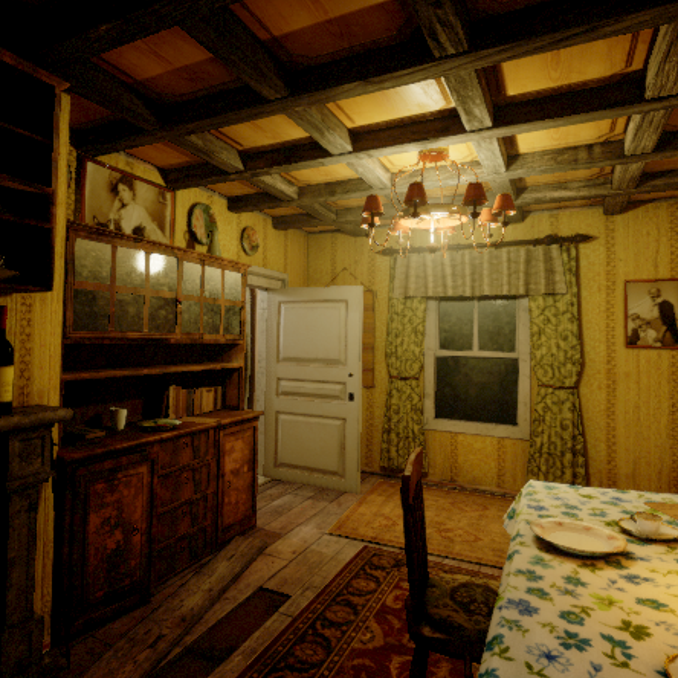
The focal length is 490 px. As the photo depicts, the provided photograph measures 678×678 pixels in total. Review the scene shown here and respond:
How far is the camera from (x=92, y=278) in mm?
2659

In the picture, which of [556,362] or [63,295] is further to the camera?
[556,362]

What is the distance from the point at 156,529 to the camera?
3.02 m

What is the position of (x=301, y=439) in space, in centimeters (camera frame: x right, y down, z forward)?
(-42, 106, 524)

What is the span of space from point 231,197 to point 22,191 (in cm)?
273

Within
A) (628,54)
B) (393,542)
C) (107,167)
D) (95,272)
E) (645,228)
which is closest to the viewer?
(628,54)

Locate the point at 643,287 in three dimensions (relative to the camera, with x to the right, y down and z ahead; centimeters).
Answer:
(279, -49, 482)

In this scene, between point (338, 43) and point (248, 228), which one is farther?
point (248, 228)

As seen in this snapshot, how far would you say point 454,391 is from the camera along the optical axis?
5577mm

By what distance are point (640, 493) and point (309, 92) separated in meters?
2.51

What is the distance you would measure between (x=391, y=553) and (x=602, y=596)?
2416 mm

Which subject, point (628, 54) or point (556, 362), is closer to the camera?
point (628, 54)

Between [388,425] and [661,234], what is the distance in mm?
3207

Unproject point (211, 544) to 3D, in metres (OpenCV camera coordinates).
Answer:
(-0.94, 1.49, 3.54)

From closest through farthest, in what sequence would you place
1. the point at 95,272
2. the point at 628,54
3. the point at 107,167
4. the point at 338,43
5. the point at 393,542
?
1. the point at 338,43
2. the point at 628,54
3. the point at 95,272
4. the point at 107,167
5. the point at 393,542

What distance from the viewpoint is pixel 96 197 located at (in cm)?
319

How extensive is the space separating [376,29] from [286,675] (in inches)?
116

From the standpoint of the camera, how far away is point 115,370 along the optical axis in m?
2.99

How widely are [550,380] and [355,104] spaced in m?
3.45

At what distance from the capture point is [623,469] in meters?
4.90

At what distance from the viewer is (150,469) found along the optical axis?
2845 millimetres

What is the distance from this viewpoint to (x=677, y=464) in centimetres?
474

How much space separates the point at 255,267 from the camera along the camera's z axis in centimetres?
494
